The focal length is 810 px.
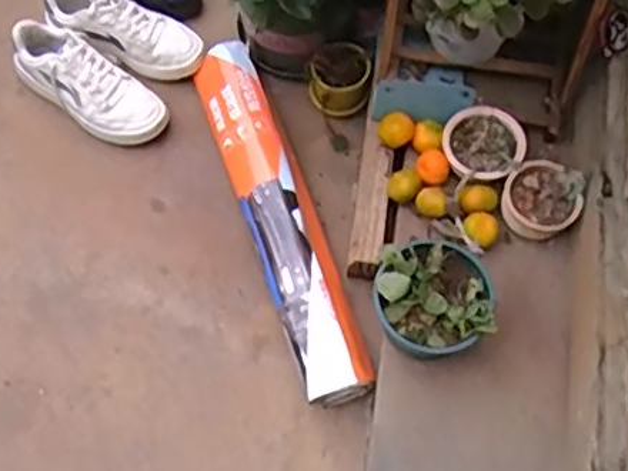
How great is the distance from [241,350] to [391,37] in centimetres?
49.9

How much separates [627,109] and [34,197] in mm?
856

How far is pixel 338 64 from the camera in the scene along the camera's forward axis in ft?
3.91

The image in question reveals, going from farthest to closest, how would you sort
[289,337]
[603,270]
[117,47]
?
[117,47] > [289,337] > [603,270]

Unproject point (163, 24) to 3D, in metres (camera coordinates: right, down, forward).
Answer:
(-0.236, -0.330, 1.254)

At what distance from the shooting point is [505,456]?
1029 millimetres

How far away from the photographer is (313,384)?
1.06 m

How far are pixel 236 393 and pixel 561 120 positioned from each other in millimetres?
608

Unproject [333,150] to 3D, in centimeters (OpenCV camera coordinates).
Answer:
(3.0, -13.4, 127.2)

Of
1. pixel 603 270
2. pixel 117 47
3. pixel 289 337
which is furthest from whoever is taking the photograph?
pixel 117 47

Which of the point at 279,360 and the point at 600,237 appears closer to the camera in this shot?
the point at 600,237

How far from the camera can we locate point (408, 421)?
3.427 ft

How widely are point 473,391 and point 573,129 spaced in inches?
16.10

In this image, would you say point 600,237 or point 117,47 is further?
point 117,47

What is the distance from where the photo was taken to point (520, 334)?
1.11 m

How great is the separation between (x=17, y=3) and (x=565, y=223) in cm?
99.5

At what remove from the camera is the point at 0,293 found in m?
1.16

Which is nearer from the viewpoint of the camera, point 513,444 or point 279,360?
point 513,444

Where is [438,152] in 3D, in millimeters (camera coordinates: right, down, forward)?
(177, -118, 1148)

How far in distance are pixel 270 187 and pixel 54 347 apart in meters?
0.39

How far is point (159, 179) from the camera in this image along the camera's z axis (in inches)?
48.56

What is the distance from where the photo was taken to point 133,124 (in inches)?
48.15

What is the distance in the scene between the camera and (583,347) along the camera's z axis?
1.03 metres
